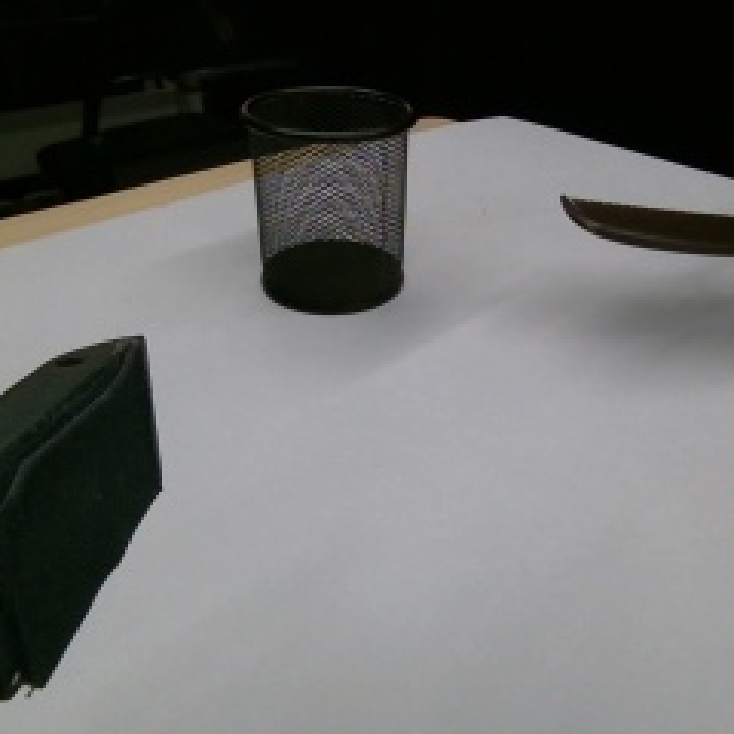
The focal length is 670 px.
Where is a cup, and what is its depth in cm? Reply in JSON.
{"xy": [328, 200], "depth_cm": 32.7}
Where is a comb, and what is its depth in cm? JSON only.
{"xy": [695, 233], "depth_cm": 32.2}
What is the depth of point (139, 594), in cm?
21.6
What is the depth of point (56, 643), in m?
0.070
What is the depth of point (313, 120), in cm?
36.6
